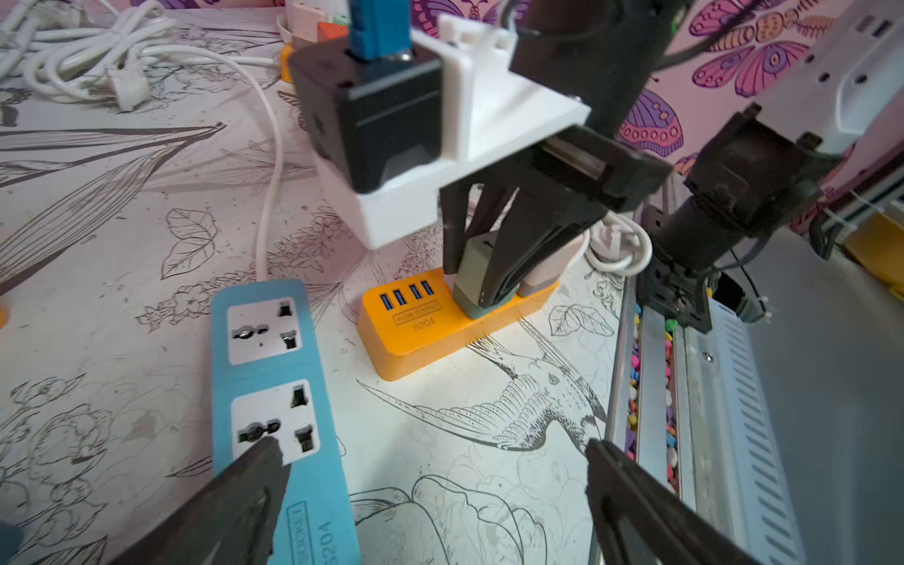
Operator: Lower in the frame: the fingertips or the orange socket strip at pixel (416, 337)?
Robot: In the frame, the fingertips appear lower than the orange socket strip at pixel (416, 337).
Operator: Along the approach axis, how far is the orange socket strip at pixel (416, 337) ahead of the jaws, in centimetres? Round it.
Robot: About 9 cm along the axis.
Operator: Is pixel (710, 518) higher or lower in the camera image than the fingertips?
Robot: Pixel (710, 518) is lower in the camera image.
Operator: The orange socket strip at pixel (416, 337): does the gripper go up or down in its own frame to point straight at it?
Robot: It's down.
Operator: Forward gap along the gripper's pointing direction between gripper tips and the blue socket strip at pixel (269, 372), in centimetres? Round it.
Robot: 6 cm from the fingertips.
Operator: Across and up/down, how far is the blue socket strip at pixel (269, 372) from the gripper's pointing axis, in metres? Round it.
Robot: The gripper should go 0.08 m to the left and 0.02 m down.
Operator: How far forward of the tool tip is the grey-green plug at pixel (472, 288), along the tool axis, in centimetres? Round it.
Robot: 10 cm.
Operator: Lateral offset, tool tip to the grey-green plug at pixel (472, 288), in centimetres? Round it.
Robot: It comes to 2 cm to the right.
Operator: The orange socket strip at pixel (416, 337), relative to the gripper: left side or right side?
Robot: Left, I think.
